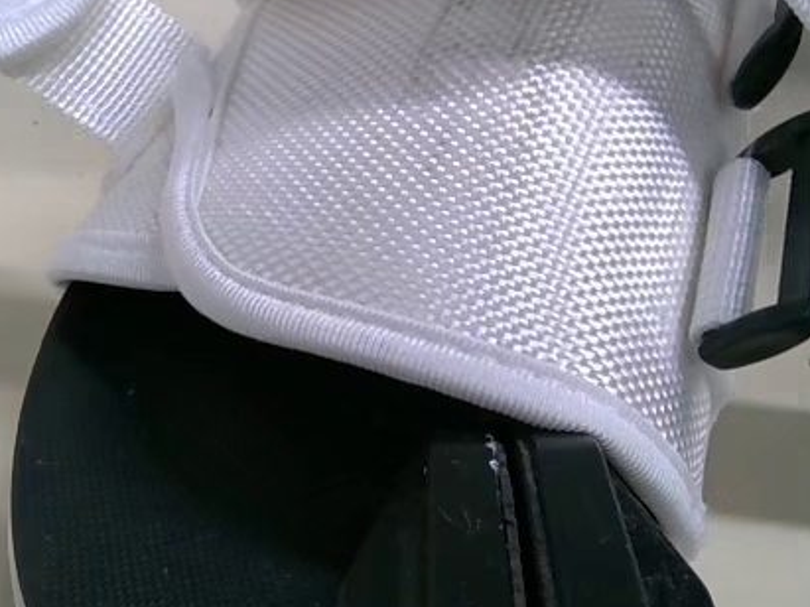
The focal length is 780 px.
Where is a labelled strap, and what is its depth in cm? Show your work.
Pixel: (107, 75)
Opposite edges: (61, 109), (171, 16)
Apparent size = sqrt((171 - 61)**2 + (109 - 16)**2) = 144 px
Actual size ~ 2.3 cm
Depth = focal length * actual size / apparent size = 780 * 2.3 / 144 = 12.5 cm
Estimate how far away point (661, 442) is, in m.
0.09
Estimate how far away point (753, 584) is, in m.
0.11
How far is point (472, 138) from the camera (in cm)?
9.0
